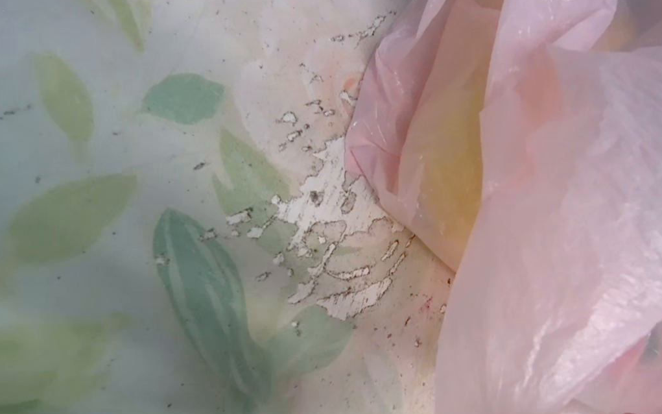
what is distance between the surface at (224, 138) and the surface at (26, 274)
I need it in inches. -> roughly 2.8 inches
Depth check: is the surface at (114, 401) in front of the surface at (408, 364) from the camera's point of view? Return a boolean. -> true
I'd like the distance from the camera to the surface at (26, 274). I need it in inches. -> roughly 5.4 inches
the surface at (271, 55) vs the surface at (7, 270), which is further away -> the surface at (271, 55)
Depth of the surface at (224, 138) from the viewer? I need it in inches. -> roughly 6.9 inches
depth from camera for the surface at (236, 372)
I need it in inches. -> roughly 6.0 inches
